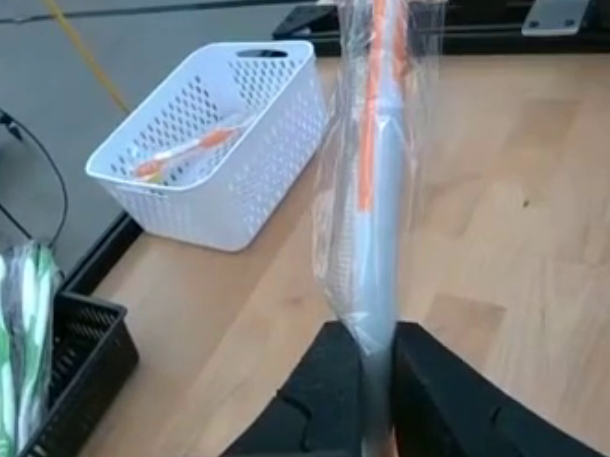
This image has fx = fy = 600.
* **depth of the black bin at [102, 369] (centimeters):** 42.1
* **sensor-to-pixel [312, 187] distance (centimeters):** 53.2
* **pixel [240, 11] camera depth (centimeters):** 301.0
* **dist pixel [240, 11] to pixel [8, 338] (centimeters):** 282.0
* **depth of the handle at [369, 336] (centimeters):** 9.7
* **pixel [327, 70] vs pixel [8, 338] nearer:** pixel [8, 338]
